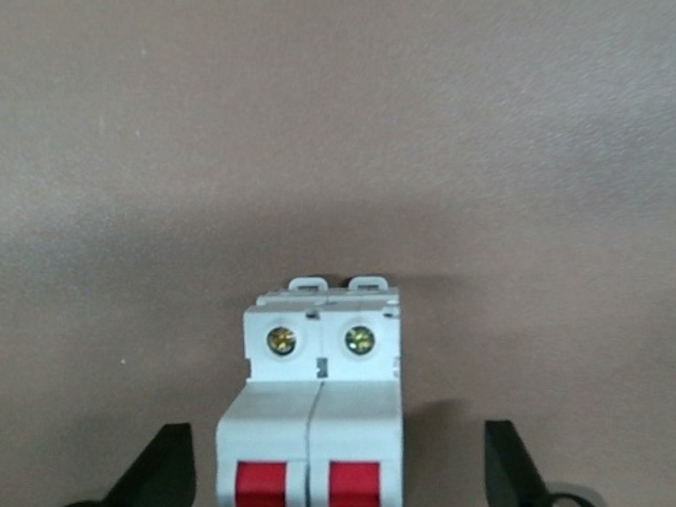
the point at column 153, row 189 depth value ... 17.0 centimeters
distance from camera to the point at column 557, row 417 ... 16.6 centimeters
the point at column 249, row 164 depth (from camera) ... 16.7 centimeters
